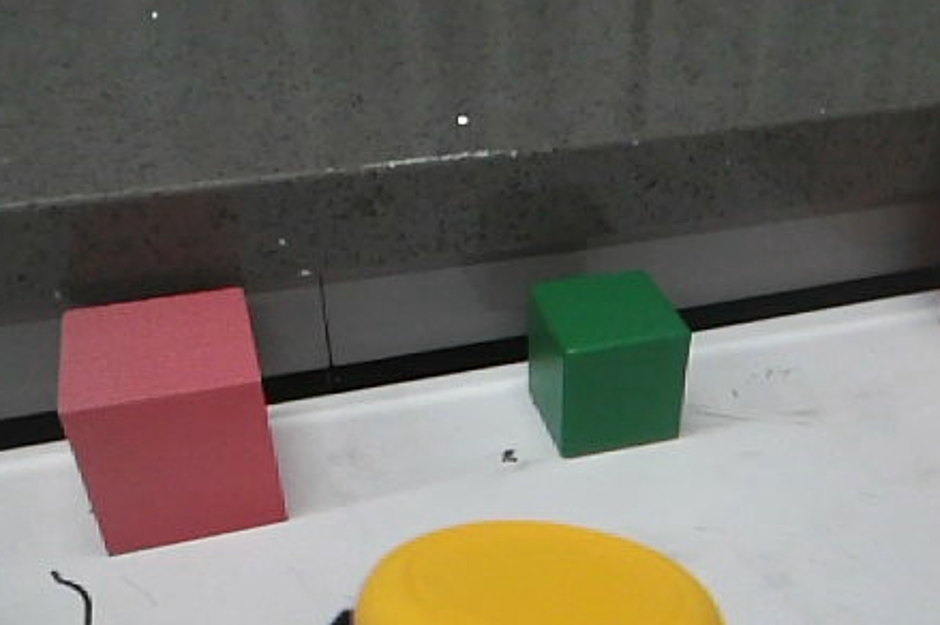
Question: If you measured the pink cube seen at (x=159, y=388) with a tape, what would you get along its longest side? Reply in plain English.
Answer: Probably 3.2 inches.

